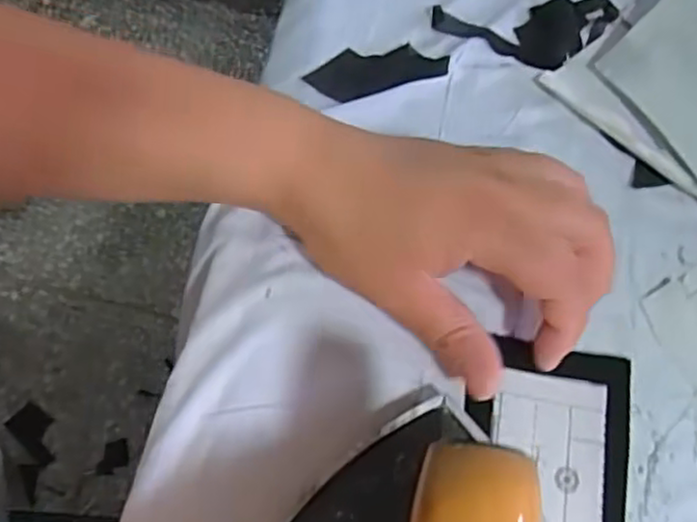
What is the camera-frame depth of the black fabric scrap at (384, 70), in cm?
33.5
